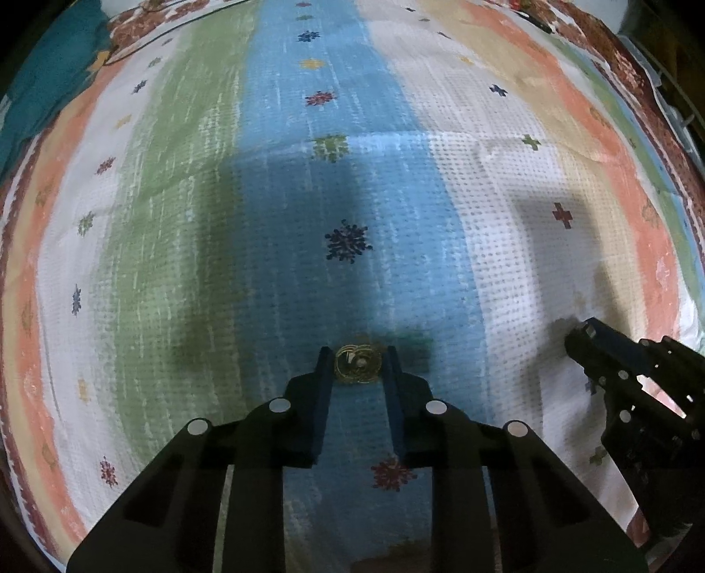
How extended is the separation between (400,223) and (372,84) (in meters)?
0.116

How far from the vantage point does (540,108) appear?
0.531 ft

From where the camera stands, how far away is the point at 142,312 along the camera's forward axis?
0.111 m

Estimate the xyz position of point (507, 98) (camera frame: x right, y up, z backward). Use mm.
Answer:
(125, 159, -156)

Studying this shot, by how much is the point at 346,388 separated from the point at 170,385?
0.088 m

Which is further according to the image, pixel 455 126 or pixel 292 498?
pixel 455 126

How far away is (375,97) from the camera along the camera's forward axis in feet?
0.487

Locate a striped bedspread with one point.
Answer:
(352, 198)

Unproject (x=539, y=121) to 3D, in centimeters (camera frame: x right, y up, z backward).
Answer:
(15.2, 14.0, -15.3)

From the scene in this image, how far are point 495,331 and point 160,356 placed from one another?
0.169 metres

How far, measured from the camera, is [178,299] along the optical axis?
0.379 ft

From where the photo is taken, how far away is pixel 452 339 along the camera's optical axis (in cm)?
12.1

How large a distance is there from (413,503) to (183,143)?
10.09 inches

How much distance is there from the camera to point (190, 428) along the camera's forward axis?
2.44 inches

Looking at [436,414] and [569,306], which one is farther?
[569,306]

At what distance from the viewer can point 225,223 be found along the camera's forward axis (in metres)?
0.126

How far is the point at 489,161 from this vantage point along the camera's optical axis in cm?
13.9

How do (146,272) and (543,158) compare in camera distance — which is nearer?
(146,272)
